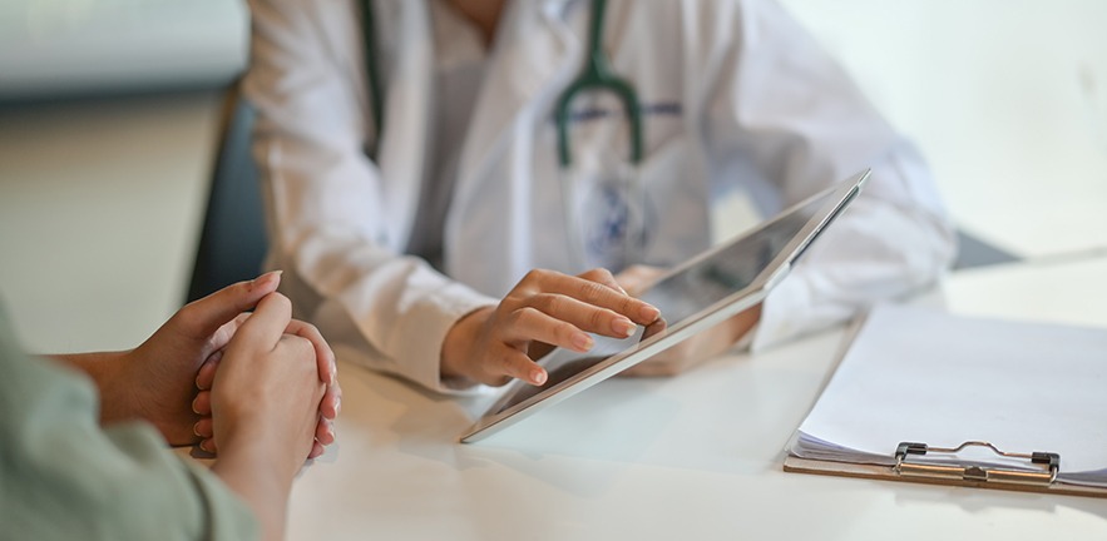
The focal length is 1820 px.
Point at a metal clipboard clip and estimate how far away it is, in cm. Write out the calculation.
Pixel: (974, 470)
Edges: (895, 460), (1058, 470)
Apparent span = sqrt((1058 - 895)^2 + (470 - 460)^2) = 163 px
True span: about 9.1 cm
Depth = focal length * true span / apparent span = 1820 * 9.1 / 163 = 101.6 cm
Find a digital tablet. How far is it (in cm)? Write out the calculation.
Pixel: (680, 306)
Edges: (465, 441), (868, 178)
Apparent span = sqrt((868 - 465)^2 + (441 - 178)^2) = 481 px
True span: about 28.4 cm
Depth = focal length * true span / apparent span = 1820 * 28.4 / 481 = 107.5 cm
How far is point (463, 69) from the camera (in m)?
1.613
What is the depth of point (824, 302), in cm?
132.9
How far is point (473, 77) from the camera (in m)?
1.617
